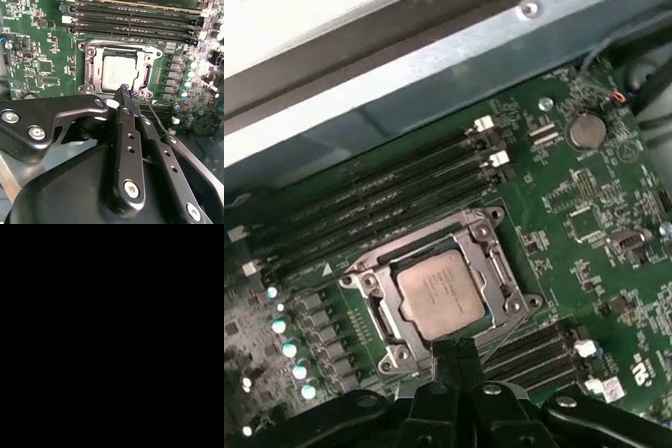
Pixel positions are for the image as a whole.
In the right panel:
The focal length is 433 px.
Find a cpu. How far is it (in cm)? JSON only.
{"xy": [437, 290], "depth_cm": 24.2}
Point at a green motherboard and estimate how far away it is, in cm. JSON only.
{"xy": [595, 209], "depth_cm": 25.0}
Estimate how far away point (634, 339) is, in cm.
25.1
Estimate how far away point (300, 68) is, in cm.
9.8
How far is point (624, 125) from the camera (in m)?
0.249
